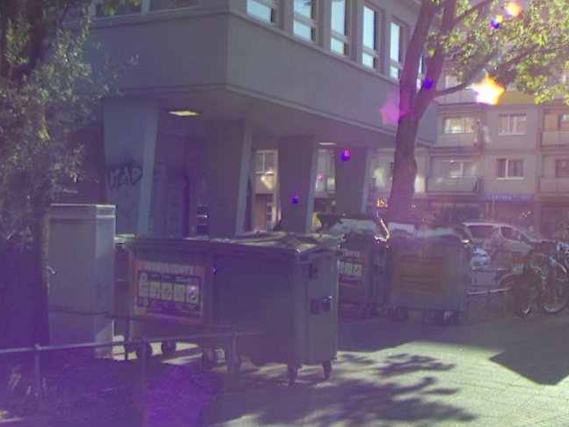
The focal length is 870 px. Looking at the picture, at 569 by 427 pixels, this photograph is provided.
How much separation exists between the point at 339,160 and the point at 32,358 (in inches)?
916

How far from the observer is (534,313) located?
15282mm

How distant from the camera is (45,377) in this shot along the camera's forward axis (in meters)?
7.61

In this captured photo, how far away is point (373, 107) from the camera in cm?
2428

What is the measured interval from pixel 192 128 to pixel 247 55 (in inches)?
321

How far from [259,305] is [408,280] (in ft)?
19.1

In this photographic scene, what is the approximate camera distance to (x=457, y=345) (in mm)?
10881

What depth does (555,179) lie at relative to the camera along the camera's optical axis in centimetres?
5646

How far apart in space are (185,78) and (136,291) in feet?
30.9

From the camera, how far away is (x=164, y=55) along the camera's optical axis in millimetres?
18302

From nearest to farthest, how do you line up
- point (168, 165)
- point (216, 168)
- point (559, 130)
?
point (216, 168) → point (168, 165) → point (559, 130)

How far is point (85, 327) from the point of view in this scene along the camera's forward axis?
9112mm

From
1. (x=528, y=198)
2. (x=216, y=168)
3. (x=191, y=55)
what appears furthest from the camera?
(x=528, y=198)

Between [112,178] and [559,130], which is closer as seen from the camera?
[112,178]

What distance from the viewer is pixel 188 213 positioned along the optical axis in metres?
28.2

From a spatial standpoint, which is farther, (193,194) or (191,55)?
(193,194)

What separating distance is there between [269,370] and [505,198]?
173 ft

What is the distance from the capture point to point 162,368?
8.42 metres

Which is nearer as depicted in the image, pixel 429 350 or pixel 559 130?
pixel 429 350

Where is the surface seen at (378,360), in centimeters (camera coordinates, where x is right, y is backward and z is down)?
(101, -958, 154)

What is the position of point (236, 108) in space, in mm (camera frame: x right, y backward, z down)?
(-1189, -21187, -2440)

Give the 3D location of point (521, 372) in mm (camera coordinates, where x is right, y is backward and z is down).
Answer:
(2463, -9248, 1605)

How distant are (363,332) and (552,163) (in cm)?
4790
